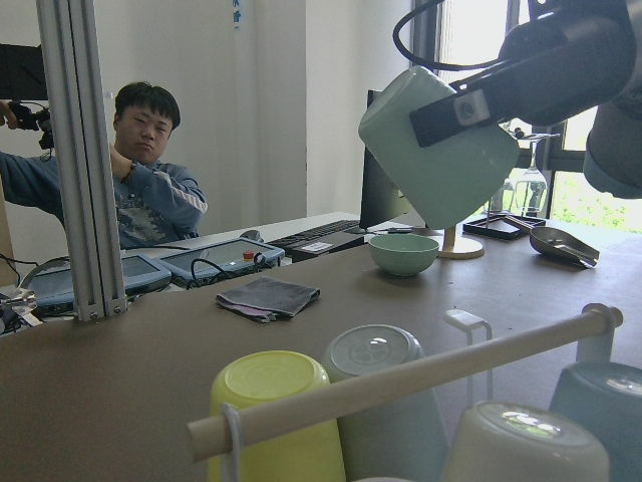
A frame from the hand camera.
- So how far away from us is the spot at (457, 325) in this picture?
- about 12.0 inches
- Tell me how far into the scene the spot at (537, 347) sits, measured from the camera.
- about 9.5 inches
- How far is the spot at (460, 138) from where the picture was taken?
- about 10.7 inches
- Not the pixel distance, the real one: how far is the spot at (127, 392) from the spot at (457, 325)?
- about 14.4 inches
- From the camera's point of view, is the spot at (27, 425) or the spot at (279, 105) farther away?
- the spot at (279, 105)
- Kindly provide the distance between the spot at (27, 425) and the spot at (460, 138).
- about 18.2 inches
